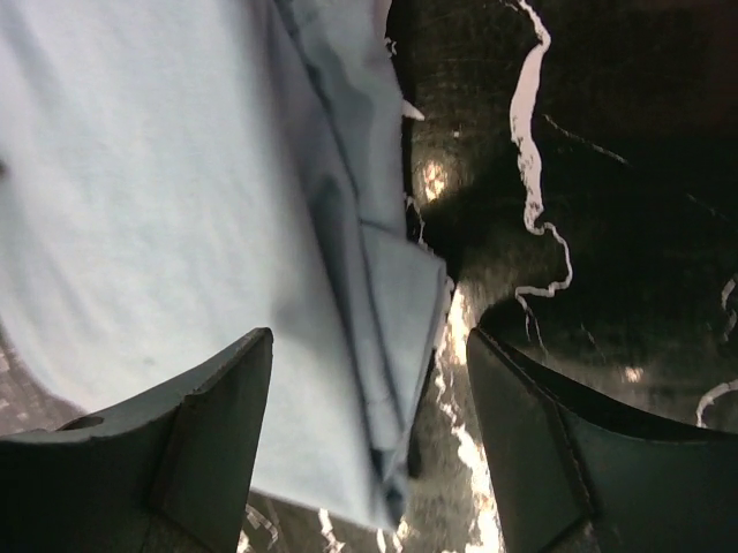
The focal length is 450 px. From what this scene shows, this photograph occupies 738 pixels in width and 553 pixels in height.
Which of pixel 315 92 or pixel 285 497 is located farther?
pixel 285 497

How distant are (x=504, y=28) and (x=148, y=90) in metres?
0.11

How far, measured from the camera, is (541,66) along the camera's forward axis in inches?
4.45

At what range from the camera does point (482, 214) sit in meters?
0.14

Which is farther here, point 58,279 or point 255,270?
point 58,279

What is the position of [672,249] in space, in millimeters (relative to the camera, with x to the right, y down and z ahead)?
(77, -8, 115)

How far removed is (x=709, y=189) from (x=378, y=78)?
0.295 ft

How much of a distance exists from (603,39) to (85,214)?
7.71 inches

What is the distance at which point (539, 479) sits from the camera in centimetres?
8.8

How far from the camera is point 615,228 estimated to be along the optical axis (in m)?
0.12

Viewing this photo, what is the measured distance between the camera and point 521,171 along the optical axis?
0.412ft

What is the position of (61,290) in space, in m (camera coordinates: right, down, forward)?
(-0.161, 0.005, 0.230)

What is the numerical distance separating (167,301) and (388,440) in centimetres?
10.6

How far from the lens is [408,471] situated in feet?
0.65

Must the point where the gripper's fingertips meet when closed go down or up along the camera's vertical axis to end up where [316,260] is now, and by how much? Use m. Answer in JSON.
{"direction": "up", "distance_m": 0.026}

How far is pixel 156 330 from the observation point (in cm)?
19.9

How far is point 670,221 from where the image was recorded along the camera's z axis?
11.3 cm

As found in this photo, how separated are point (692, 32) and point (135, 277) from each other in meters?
0.20

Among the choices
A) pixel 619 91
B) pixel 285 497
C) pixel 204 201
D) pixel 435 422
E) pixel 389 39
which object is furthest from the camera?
pixel 285 497

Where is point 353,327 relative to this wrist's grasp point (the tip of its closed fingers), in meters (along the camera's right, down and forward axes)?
(-0.005, -0.003, 0.009)

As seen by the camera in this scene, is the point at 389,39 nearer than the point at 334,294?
Yes

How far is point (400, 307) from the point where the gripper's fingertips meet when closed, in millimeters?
16

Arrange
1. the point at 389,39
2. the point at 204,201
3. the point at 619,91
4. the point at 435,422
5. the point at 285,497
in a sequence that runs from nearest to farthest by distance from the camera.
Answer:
1. the point at 619,91
2. the point at 389,39
3. the point at 204,201
4. the point at 435,422
5. the point at 285,497

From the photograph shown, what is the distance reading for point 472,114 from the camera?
0.413ft

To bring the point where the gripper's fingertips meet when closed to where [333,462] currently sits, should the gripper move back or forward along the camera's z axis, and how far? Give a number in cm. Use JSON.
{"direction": "forward", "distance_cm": 3.2}

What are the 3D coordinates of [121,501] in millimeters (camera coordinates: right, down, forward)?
(-35, 31, 62)

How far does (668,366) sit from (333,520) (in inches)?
7.46
